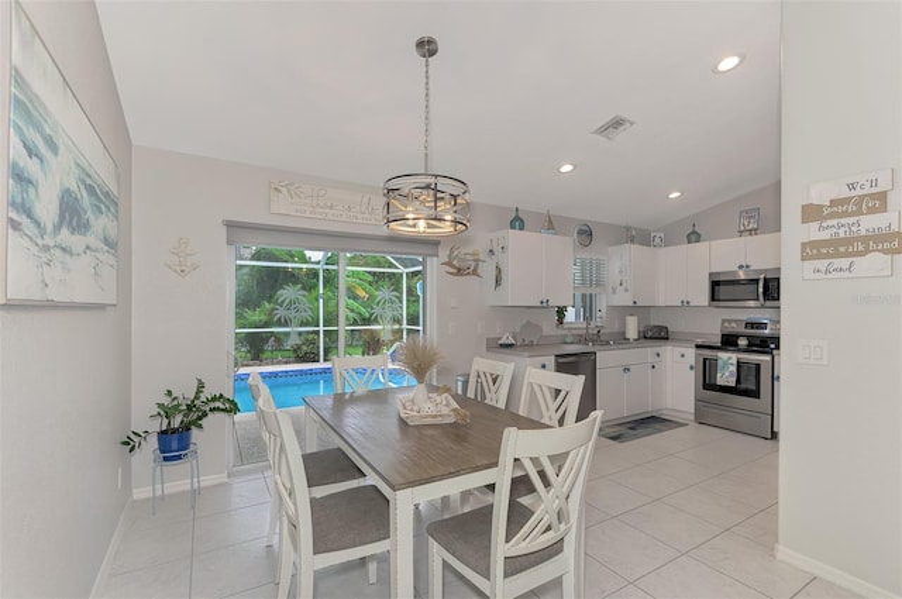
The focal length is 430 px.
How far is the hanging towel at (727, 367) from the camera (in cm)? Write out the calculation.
Opposite edges: (727, 353), (726, 386)
Real size ≈ 36.0 cm
Size in pixels = sqrt((727 - 726)^2 + (386 - 353)^2) = 33 px
Depth = focal length * real size / size in pixels = 430 * 36.0 / 33 = 469.1 cm
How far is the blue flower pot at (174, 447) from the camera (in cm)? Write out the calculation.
Opposite edges: (156, 443), (191, 443)
Real size ≈ 23.1 cm
Size in pixels = 191 - 156 = 35 px
Depth = focal length * real size / size in pixels = 430 * 23.1 / 35 = 283.8 cm
